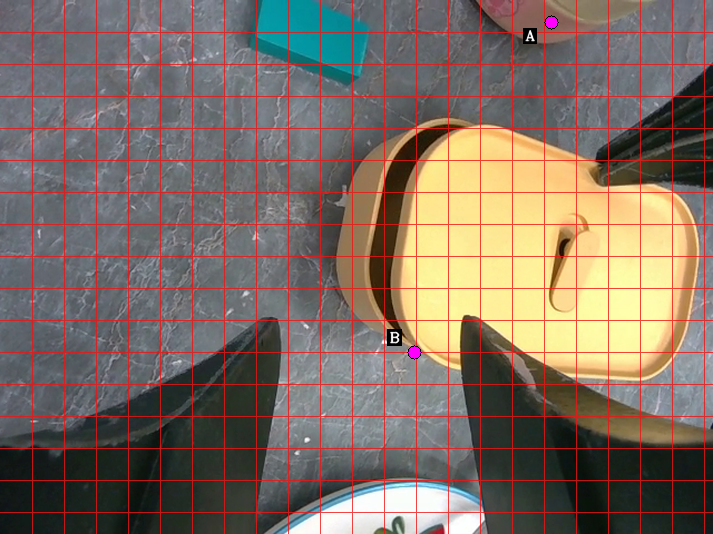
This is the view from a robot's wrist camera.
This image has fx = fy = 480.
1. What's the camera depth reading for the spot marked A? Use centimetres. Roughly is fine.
Measured from the camera, the spot marked A is 24 centimeters away.
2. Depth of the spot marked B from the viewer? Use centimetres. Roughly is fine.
The spot marked B lies at roughly 26 centimeters from the camera.
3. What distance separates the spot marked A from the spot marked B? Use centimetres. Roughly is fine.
The real-world distance between the spot marked A and the spot marked B is approximately 18 centimeters.
